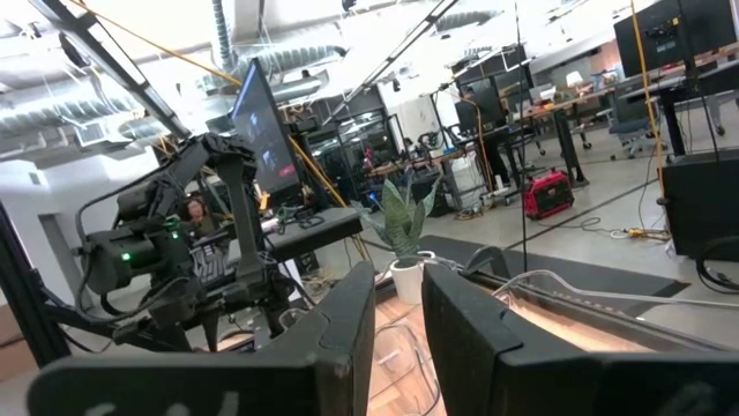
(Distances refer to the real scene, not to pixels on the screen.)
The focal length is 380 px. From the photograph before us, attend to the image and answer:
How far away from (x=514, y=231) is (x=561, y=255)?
34.45 inches

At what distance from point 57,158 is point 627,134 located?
731.3 cm

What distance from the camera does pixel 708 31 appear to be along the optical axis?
7.035 ft

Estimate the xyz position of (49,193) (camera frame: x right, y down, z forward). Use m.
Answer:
(-4.138, -0.209, 4.827)

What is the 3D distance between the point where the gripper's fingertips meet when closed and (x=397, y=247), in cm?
63.5

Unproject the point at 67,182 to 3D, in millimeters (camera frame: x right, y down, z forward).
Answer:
(-3882, -358, 4809)

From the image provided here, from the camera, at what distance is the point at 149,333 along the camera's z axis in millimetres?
511

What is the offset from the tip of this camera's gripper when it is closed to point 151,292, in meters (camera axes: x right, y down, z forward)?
(-0.304, 0.095, 0.399)

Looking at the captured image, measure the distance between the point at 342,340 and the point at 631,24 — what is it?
311.6 cm

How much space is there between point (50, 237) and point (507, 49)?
647.0cm

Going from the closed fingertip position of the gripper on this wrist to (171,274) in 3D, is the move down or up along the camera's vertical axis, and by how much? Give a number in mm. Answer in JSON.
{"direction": "down", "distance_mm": 73}

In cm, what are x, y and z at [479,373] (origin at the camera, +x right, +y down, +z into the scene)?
(2.1, 3.0, 6.9)

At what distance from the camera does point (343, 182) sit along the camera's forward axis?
5.25 metres

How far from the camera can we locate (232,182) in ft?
2.42

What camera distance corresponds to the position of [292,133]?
1432 mm

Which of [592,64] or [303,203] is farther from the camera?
[592,64]

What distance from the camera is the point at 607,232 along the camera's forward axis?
284.9 cm

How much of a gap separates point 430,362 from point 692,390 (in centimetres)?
53.0

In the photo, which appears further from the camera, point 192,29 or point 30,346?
point 192,29

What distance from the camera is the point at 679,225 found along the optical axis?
2.01 metres

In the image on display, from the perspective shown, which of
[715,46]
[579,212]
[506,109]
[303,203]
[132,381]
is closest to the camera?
[132,381]

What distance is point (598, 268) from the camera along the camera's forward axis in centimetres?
236.1

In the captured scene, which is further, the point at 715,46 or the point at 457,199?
the point at 457,199

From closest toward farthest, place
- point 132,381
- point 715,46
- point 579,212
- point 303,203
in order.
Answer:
point 132,381 < point 303,203 < point 715,46 < point 579,212

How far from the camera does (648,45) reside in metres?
2.38

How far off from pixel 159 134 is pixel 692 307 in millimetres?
5641

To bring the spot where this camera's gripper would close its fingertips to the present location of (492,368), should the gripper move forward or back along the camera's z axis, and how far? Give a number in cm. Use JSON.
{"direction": "back", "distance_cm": 4.6}
